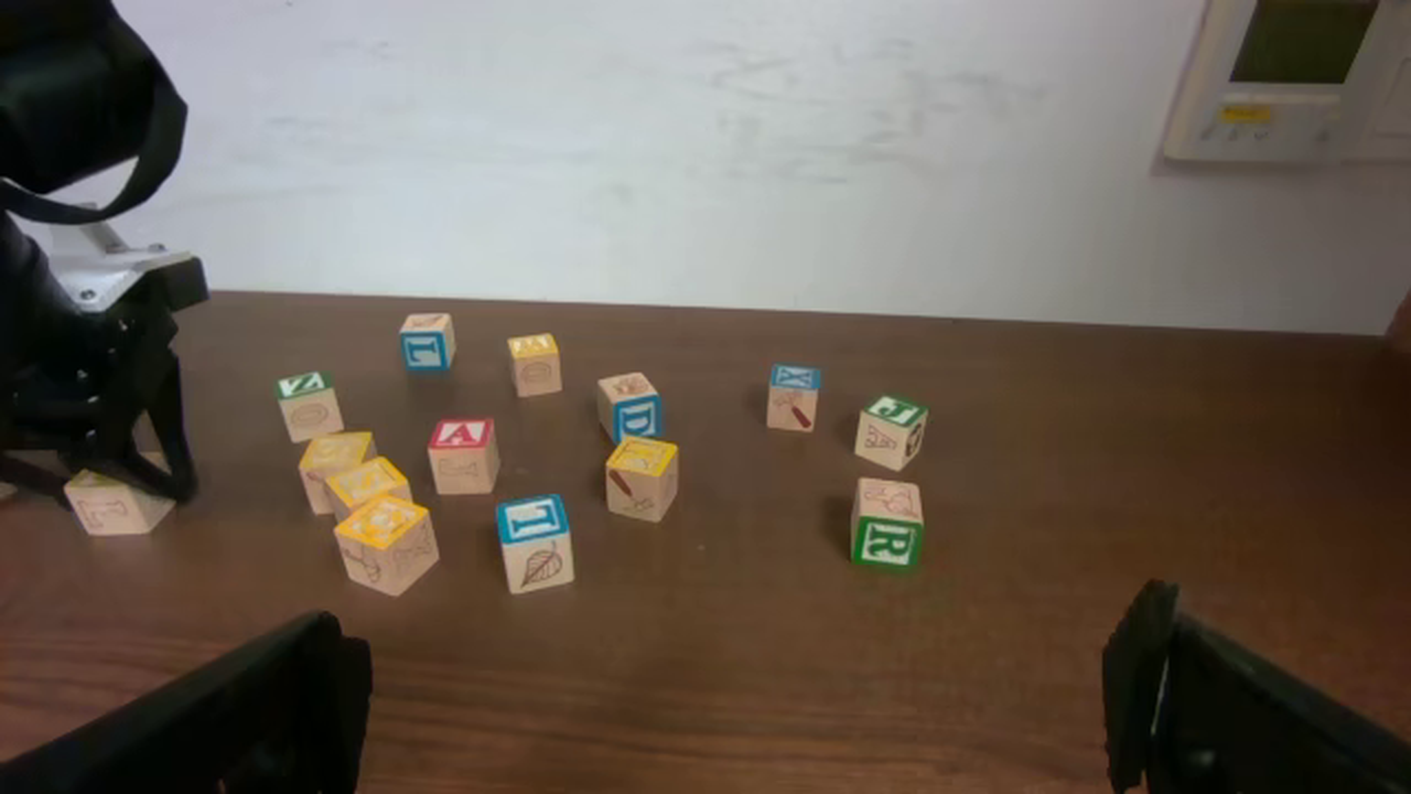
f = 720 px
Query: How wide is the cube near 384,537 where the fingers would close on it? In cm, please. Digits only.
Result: 4.6
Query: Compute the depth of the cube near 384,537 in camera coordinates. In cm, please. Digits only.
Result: 31.8
